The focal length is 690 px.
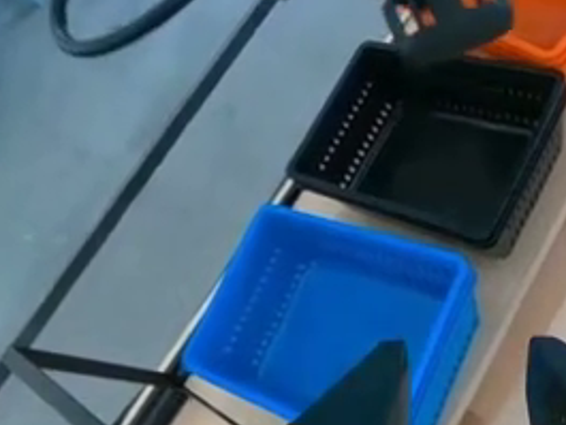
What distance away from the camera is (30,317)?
2.174 m

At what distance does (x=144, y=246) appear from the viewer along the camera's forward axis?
2047mm

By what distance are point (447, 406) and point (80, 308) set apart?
5.933 ft

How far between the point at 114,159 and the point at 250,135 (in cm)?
53.4

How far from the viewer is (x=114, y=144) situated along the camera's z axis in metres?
2.359

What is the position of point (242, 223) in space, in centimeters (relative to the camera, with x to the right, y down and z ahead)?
(-9.9, 3.0, 187.1)

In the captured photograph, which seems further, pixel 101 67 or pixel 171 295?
pixel 101 67

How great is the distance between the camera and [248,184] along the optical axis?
6.322 feet

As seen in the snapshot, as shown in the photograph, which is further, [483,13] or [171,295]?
[171,295]

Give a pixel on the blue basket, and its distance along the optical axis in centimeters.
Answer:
[334,310], 46.1 centimeters

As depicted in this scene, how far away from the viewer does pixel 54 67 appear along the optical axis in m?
2.804

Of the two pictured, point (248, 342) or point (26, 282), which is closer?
point (248, 342)

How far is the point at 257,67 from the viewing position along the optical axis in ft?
7.065

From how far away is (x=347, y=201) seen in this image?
0.459 m

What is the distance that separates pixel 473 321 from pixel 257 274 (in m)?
0.144

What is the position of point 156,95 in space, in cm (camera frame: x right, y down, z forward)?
(-39.4, -37.7, 236.6)

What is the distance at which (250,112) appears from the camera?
2.066 m

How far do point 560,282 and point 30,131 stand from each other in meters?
2.494
